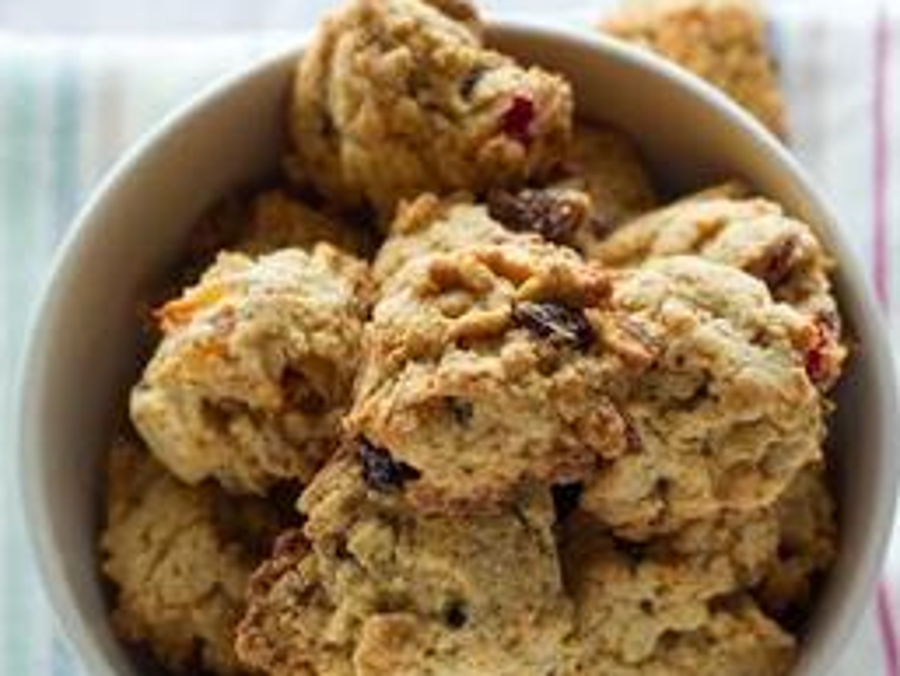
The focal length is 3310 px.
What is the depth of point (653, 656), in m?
0.602
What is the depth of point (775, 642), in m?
0.613
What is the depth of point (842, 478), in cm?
63.2
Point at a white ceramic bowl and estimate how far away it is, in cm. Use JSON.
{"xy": [110, 359], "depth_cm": 63.0}
